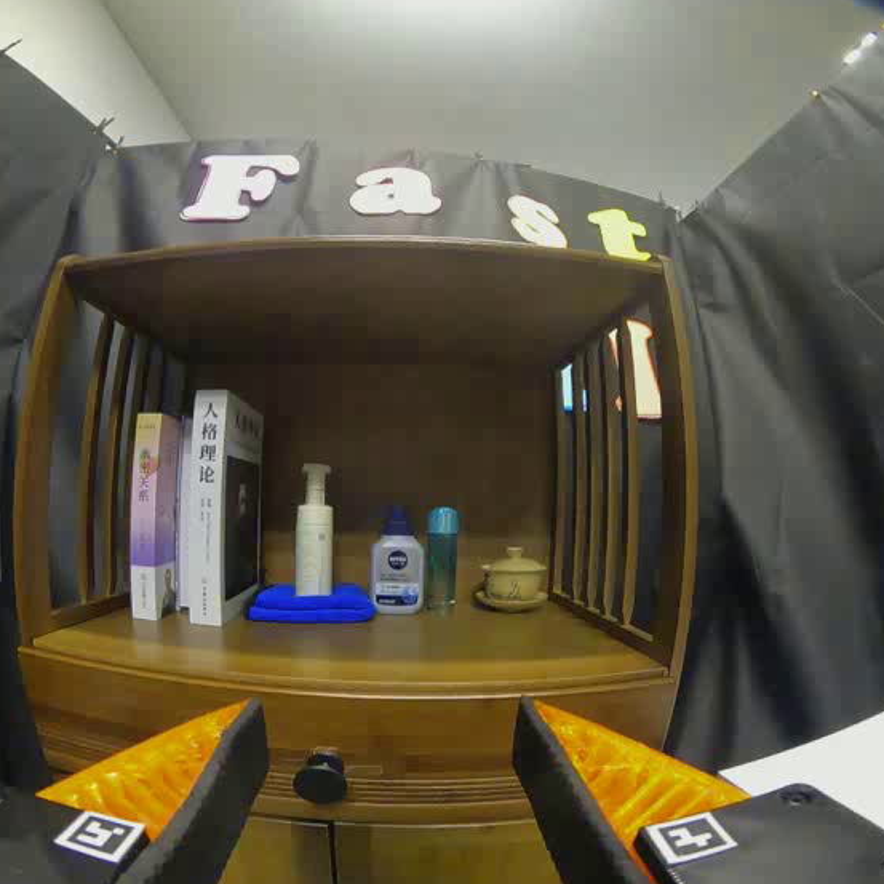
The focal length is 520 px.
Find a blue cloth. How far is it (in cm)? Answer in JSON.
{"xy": [275, 605], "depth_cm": 53.5}
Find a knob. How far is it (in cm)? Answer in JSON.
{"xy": [318, 780], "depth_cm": 30.3}
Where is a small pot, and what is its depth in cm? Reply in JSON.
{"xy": [517, 585], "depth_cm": 61.1}
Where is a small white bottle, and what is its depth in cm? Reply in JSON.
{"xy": [397, 553], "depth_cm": 59.7}
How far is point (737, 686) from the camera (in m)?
0.90
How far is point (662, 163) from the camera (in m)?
1.31
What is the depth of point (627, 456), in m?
0.47
